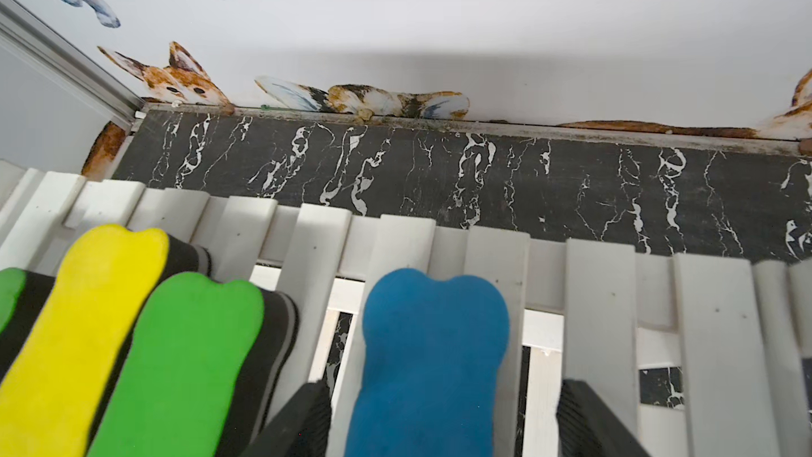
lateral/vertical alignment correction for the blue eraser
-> 0.3 inches left / 0.2 inches up
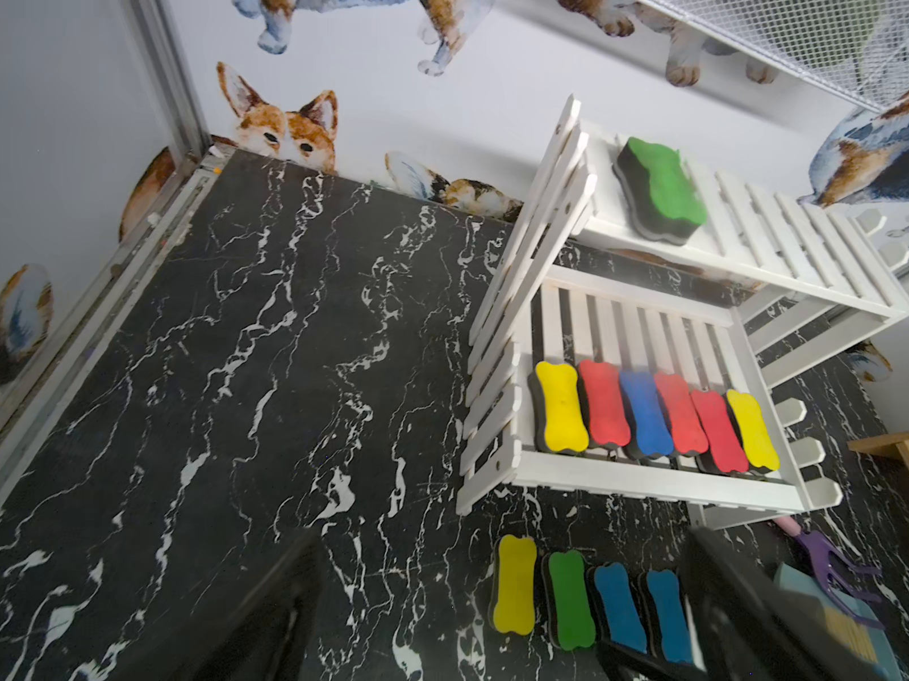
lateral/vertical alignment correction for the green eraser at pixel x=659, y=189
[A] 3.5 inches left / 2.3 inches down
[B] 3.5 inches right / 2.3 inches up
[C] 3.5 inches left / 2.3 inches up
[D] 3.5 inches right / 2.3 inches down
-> B
